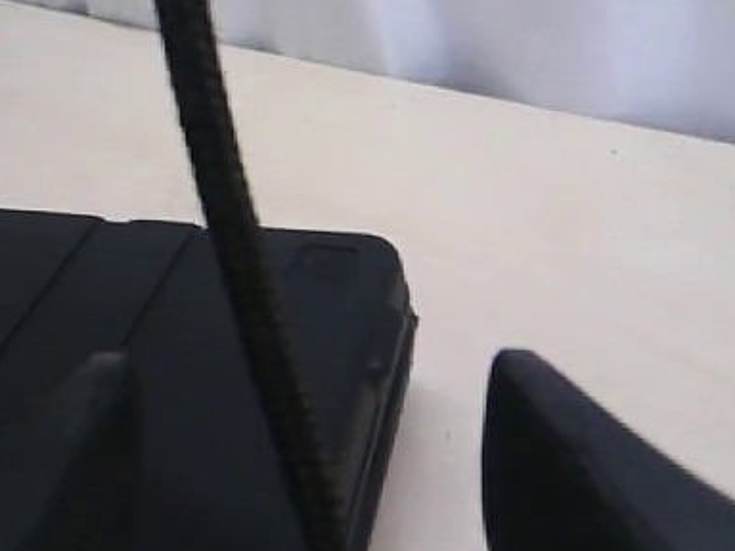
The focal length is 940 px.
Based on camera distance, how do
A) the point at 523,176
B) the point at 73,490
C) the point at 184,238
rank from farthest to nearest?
1. the point at 523,176
2. the point at 184,238
3. the point at 73,490

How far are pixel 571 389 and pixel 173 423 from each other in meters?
0.165

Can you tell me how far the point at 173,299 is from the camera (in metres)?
0.297

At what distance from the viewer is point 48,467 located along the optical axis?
0.281 ft

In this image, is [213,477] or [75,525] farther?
[213,477]

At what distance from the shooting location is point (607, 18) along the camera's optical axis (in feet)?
1.644

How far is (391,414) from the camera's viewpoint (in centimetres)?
28.7

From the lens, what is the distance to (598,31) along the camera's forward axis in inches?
20.01

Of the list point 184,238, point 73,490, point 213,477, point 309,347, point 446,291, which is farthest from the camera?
point 446,291

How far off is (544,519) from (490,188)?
38.1 centimetres

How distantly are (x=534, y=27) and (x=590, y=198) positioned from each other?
0.121m

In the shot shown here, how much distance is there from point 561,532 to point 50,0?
0.720 meters

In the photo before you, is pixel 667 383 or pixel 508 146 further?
pixel 508 146

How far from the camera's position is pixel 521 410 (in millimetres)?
105

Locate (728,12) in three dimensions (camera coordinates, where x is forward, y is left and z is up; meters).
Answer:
(0.468, -0.173, 0.128)

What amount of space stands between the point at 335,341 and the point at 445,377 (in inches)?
3.67

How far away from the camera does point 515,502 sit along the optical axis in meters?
0.109

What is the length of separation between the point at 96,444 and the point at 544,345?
0.971 ft

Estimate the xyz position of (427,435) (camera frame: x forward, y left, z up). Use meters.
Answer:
(0.340, -0.021, -0.056)

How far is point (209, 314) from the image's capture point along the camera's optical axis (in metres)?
0.291

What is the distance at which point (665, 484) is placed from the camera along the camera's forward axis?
0.088m

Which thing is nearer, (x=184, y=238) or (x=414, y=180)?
(x=184, y=238)

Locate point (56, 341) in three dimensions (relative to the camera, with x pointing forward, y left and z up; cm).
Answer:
(28.1, 9.4, -2.0)
